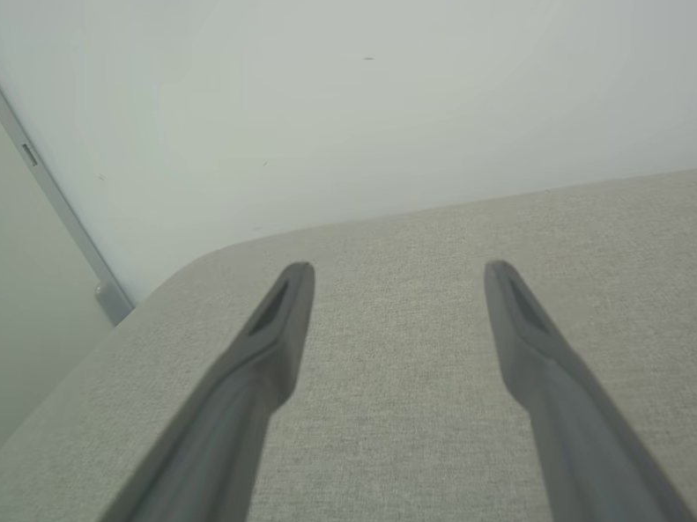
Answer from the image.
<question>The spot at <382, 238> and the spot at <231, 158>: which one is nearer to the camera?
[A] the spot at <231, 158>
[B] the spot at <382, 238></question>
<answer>B</answer>
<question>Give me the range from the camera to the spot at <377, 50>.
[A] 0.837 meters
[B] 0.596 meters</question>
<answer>B</answer>
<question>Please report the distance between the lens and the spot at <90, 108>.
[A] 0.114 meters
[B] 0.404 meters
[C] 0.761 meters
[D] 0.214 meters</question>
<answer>C</answer>
